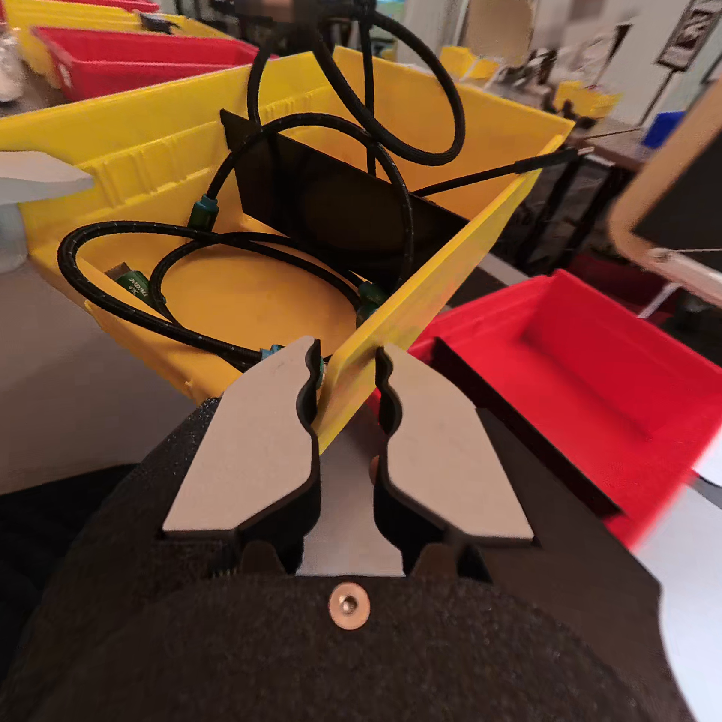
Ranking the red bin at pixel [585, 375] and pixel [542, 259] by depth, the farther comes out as pixel [542, 259].
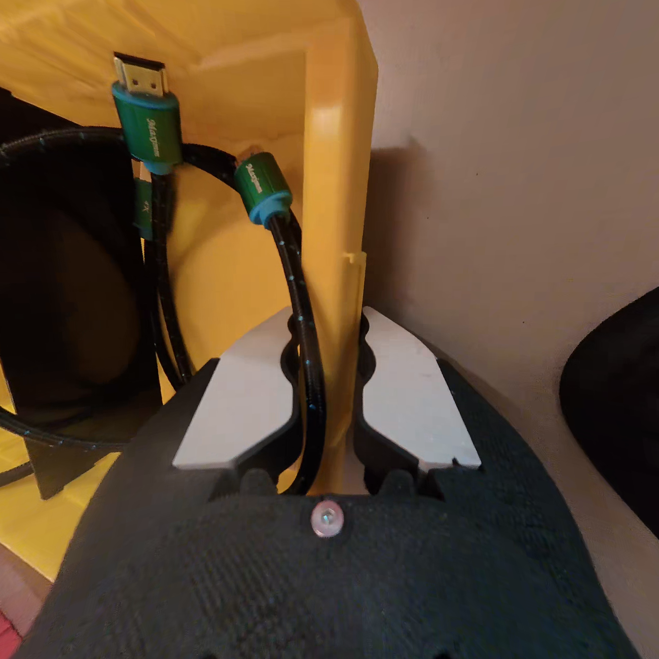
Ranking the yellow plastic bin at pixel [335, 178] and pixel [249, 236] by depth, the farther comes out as pixel [249, 236].
